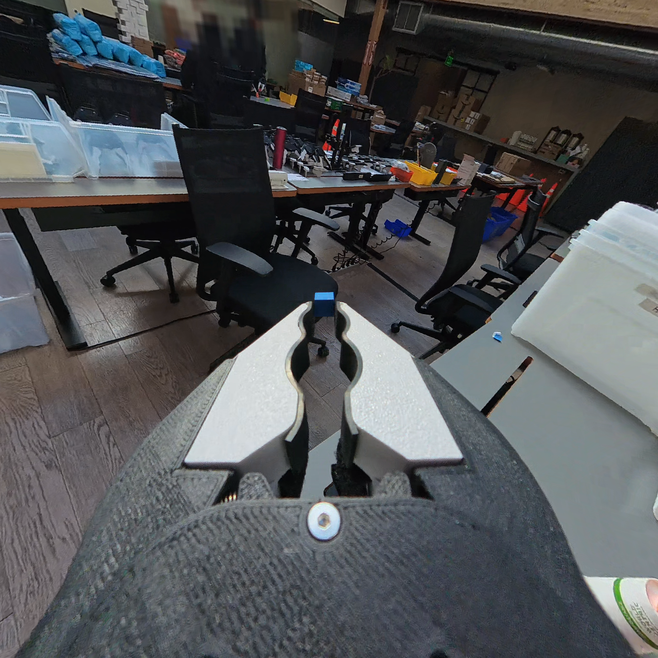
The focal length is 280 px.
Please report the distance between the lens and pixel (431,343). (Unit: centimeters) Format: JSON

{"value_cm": 204.1}

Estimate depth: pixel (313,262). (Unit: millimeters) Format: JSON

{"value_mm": 2406}

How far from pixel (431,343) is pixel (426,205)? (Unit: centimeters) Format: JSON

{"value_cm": 207.1}

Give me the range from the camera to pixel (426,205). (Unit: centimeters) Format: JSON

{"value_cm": 331.0}

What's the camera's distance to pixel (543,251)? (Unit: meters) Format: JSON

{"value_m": 4.572}

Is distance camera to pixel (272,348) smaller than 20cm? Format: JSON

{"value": true}

